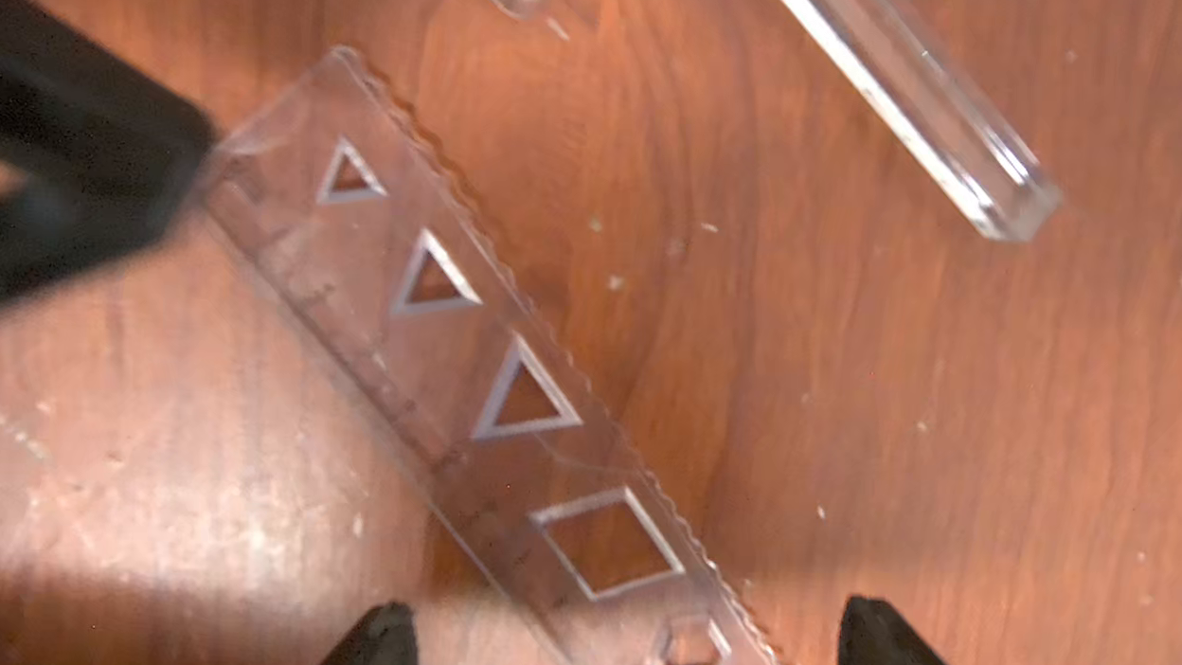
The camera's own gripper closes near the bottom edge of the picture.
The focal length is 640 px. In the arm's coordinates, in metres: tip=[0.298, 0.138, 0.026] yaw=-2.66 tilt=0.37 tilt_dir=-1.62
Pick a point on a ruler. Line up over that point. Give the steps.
Ruler: at (337, 209)
Going straight down, the gripper lands at: (624, 577)
Offset right in the image ≈ -0.043 m
Offset up in the image ≈ 0.060 m
Image right, in the arm's axes = (cos(yaw), sin(yaw)) = (cos(-2.66), sin(-2.66)) = (-0.886, -0.463)
Image up, in the arm's axes = (-sin(yaw), cos(yaw)) = (0.463, -0.886)
Move = offset right × image right + offset up × image up = -0.043 × (-0.886, -0.463) + 0.060 × (0.463, -0.886) = (0.066, -0.033) m
New position = tip + move = (0.298, 0.138) + (0.066, -0.033) = (0.364, 0.105) m
Length of the move = √(0.066² + (-0.033)²) = 0.074 m
Lined up before the move (within 0.02 m)? 0.074 ≥ 0.02, so no
